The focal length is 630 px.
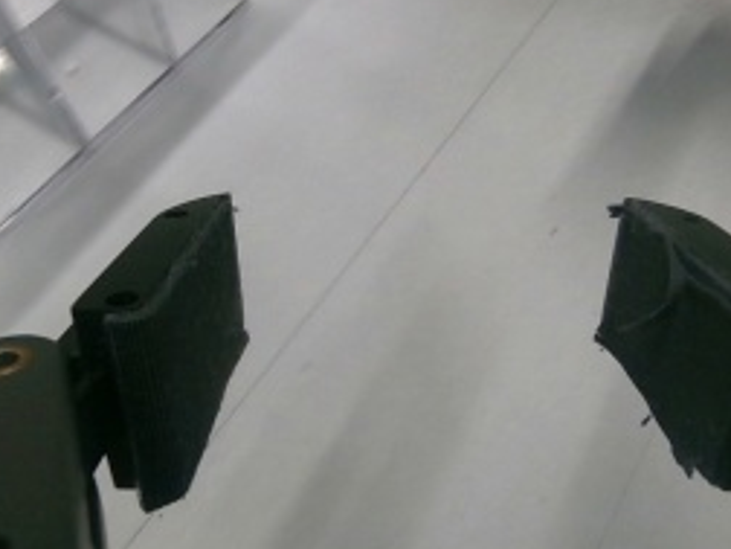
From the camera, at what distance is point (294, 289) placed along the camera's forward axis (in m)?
0.177

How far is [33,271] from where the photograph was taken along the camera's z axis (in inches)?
7.15

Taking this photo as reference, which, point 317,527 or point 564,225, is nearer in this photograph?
point 317,527

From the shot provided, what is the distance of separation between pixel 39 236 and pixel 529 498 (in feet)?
0.508

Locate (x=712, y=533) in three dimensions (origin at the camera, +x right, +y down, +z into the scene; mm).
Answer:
(83, 61, 144)

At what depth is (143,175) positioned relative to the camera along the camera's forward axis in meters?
0.197

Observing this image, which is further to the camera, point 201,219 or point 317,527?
point 317,527

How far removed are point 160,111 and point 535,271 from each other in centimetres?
12.9

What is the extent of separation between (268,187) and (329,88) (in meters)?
0.044

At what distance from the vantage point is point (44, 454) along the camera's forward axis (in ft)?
0.197

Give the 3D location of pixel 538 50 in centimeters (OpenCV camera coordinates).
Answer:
(6.0, -7.7, 22.0)

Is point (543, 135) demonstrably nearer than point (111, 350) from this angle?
No

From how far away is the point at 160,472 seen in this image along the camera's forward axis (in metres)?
0.083

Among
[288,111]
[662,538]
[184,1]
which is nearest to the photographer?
[662,538]

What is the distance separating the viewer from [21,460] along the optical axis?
0.059 m

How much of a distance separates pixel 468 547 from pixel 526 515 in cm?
1.6

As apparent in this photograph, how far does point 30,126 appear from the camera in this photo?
0.206 m

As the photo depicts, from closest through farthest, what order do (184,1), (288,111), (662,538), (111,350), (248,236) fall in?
1. (111,350)
2. (662,538)
3. (248,236)
4. (288,111)
5. (184,1)

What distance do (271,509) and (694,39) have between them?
210 mm

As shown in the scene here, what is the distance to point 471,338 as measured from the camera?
0.169 m

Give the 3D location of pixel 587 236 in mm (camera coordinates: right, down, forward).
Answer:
(65, -11, 184)

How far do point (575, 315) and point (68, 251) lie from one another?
0.478 ft

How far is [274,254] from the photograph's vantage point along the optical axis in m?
0.183
